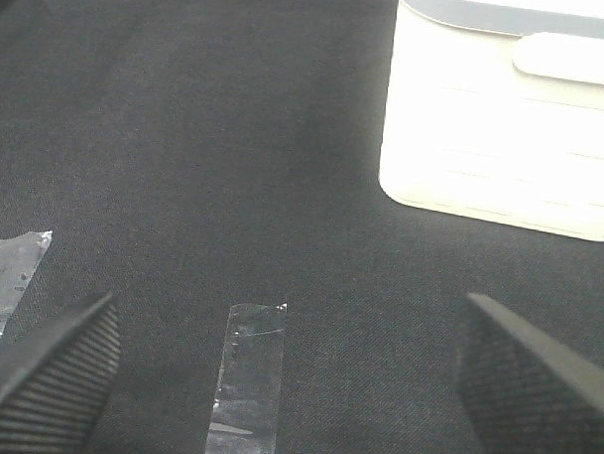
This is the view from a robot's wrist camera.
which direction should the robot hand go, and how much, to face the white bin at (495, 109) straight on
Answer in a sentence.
The gripper is lined up with the white bin at (495, 109) once it moves 14.6cm to the right and 0.9cm up.
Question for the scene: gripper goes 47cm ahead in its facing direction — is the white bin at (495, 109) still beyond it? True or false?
False.
